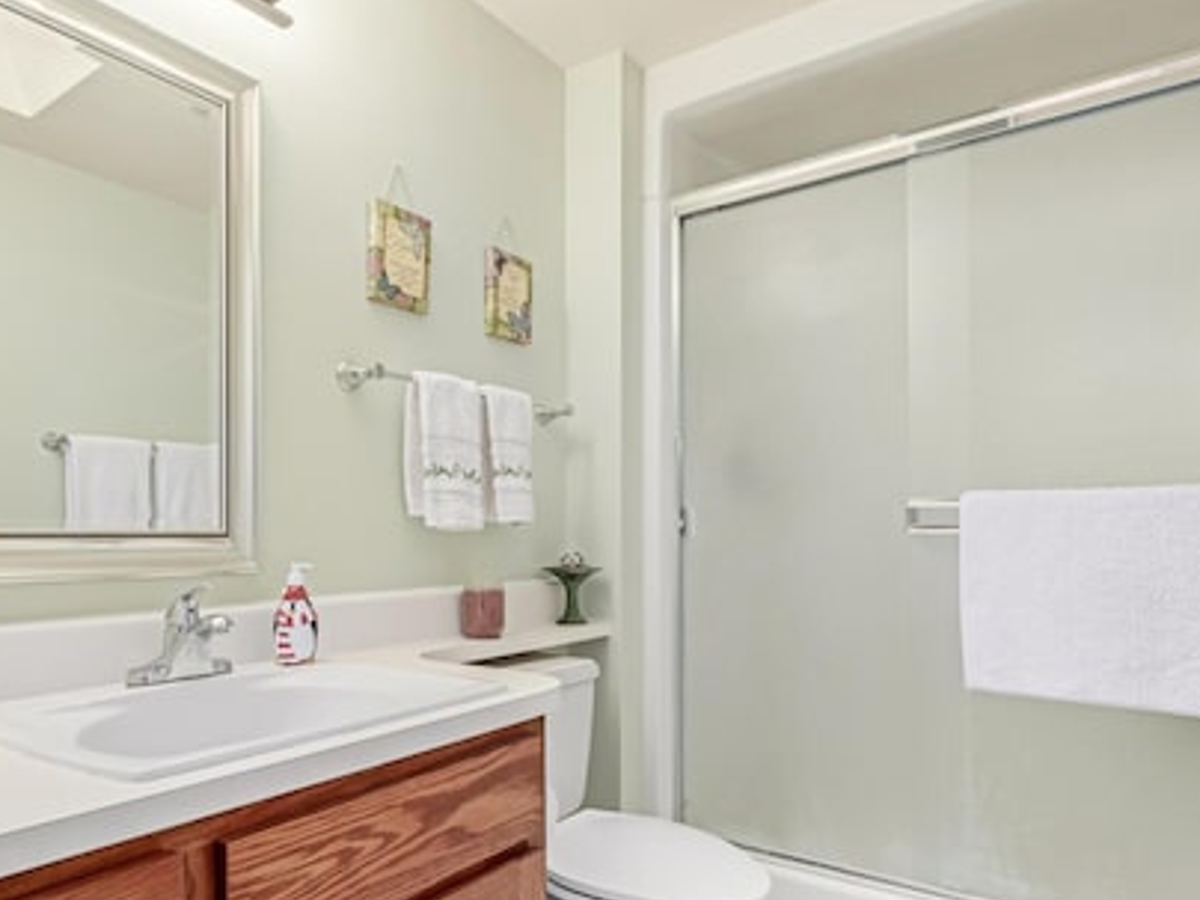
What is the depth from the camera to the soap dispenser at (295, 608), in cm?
130.7
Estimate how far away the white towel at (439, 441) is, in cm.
160.7
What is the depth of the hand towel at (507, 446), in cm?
174.0
